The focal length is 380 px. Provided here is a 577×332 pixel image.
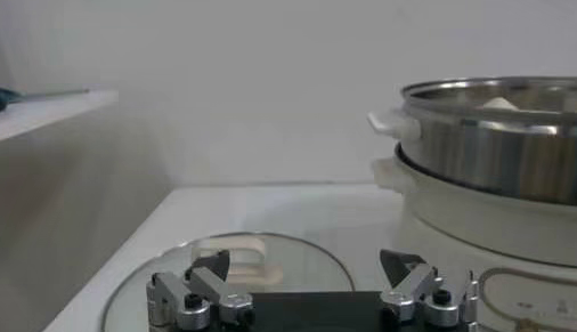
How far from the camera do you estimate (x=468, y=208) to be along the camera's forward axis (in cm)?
33.7

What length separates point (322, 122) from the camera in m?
0.738

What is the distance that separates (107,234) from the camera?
2.688ft

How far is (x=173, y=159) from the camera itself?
2.520 ft

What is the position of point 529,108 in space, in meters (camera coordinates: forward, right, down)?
(0.500, 0.319, -0.075)

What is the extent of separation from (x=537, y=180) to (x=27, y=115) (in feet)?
1.695

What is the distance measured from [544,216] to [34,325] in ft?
3.503

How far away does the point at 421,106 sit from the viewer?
0.373 m

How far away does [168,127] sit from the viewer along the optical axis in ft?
2.461

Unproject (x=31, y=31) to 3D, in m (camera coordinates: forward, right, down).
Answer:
(0.706, -0.489, -0.255)

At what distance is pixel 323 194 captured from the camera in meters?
0.712

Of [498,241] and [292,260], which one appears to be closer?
[498,241]

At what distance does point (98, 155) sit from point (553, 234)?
2.524 ft

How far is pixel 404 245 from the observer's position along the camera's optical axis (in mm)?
439

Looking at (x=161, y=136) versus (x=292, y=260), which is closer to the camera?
(x=292, y=260)

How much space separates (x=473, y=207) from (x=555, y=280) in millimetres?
84

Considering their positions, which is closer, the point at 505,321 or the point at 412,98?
the point at 505,321
